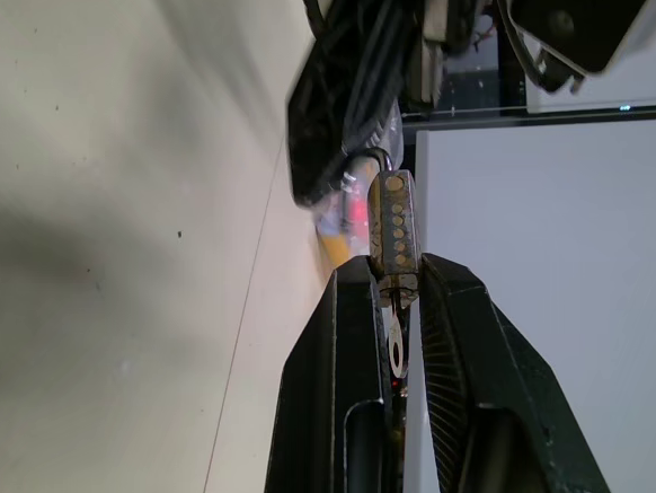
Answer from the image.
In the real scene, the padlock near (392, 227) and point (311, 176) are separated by 2.6 cm, point to point.
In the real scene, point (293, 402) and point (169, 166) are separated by 15.2 cm, point to point.
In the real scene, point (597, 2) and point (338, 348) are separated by 13.0 cm, point to point.
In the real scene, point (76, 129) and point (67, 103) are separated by 0.8 cm, point to point.
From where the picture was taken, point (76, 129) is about 13.6 cm away.
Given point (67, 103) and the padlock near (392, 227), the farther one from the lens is point (67, 103).
